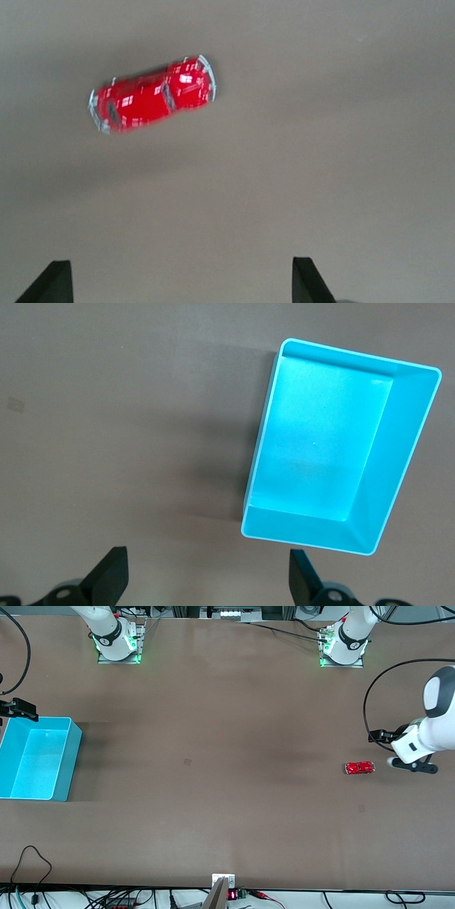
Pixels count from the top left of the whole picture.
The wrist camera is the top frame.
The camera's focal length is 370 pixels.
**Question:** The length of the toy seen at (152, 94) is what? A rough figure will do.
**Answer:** about 5 inches

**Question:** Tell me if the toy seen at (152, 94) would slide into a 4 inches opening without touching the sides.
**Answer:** yep

